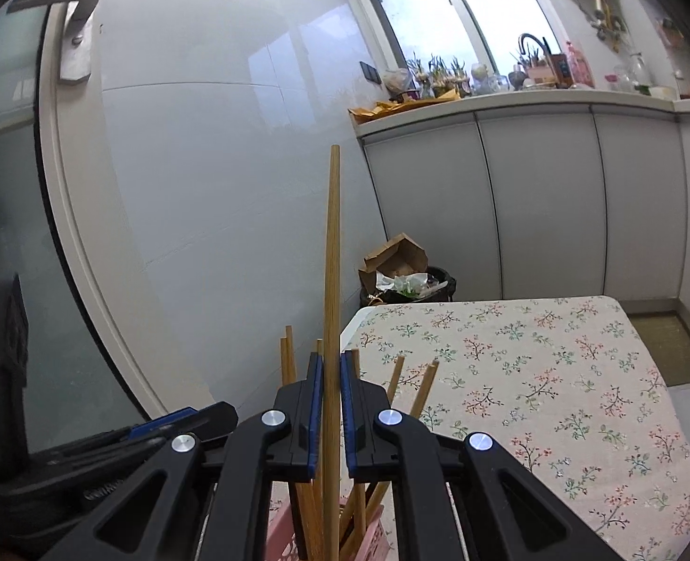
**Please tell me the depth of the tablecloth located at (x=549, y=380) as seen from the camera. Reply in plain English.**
The camera is separated from the tablecloth located at (x=549, y=380) by 31.5 cm.

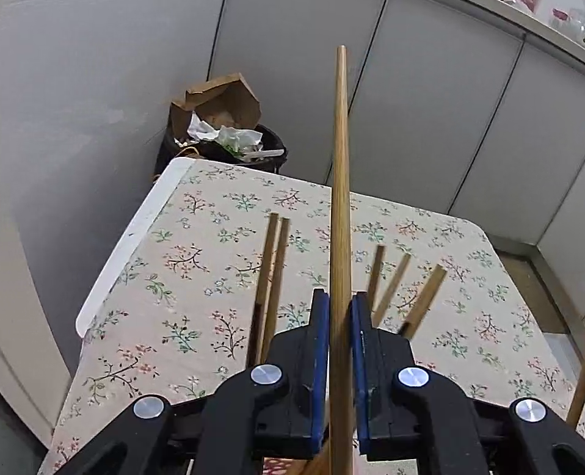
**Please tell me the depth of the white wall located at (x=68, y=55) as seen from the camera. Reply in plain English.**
The camera is separated from the white wall located at (x=68, y=55) by 35.1 cm.

